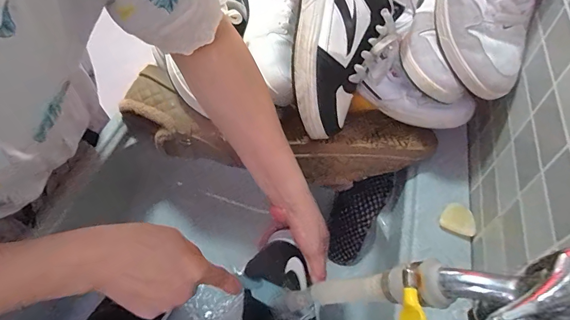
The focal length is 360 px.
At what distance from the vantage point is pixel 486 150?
0.50m

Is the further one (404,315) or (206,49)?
(206,49)

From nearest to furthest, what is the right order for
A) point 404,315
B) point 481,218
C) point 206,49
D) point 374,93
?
point 404,315
point 206,49
point 481,218
point 374,93

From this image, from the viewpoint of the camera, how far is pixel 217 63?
0.39m

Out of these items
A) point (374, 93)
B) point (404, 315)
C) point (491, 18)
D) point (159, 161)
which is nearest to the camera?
point (404, 315)

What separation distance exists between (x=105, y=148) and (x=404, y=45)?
18.36 inches

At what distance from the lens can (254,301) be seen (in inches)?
18.42

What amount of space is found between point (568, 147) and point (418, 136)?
21.3 centimetres

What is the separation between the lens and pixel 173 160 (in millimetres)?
637

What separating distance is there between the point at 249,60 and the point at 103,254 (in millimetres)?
248

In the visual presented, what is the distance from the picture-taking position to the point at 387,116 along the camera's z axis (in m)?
0.54

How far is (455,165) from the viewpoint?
54.5 cm

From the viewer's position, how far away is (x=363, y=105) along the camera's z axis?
55.0cm

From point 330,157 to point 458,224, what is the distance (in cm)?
18.1

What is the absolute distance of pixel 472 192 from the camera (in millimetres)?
508

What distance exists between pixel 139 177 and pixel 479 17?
0.55 meters

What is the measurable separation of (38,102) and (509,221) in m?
0.45

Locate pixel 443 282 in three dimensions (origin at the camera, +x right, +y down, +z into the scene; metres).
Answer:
(0.099, 0.076, 0.241)

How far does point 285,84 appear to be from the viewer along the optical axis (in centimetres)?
48.3

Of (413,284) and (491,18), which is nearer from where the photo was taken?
(413,284)

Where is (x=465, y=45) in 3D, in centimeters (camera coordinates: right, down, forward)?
(20.6, -13.3, 43.2)

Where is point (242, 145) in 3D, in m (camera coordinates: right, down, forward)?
(-0.051, -0.018, 0.426)

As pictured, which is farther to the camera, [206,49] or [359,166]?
[359,166]
